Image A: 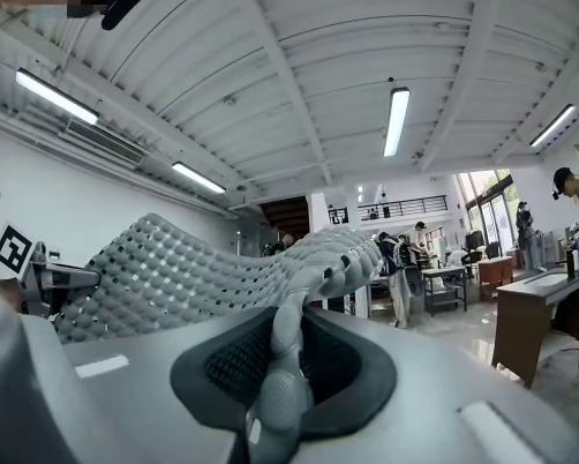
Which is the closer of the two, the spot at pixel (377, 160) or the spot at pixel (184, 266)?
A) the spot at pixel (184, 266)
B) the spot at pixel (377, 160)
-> A)
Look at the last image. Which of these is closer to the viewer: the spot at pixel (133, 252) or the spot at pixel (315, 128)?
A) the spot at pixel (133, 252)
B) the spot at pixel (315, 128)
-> A)
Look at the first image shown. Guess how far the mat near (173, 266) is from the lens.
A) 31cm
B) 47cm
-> A)
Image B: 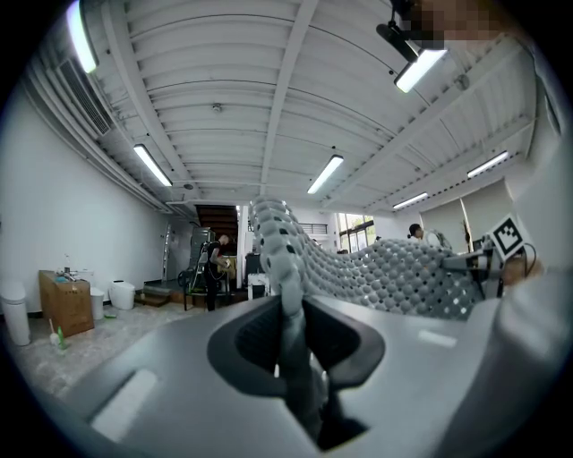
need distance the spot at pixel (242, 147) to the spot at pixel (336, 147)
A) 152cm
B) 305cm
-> A)
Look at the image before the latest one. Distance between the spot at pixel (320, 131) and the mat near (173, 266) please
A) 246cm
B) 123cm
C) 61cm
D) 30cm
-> A)
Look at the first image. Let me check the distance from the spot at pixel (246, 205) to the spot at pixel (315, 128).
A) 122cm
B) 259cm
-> B)
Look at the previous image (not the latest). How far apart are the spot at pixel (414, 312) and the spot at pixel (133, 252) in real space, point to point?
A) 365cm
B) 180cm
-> A)
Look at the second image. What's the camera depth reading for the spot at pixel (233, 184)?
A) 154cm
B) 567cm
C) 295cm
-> C)
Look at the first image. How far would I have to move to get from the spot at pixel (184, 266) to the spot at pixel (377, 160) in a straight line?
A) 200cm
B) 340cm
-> B)
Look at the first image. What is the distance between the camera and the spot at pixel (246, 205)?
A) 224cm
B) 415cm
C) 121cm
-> B)
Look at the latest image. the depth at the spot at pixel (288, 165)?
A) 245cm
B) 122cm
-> A)
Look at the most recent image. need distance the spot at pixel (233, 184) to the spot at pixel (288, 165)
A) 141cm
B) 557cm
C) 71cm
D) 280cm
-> A)
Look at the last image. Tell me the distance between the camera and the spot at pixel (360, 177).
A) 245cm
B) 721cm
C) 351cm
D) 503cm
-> A)
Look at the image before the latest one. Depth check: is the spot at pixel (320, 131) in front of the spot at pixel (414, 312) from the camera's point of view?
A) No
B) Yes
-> B)
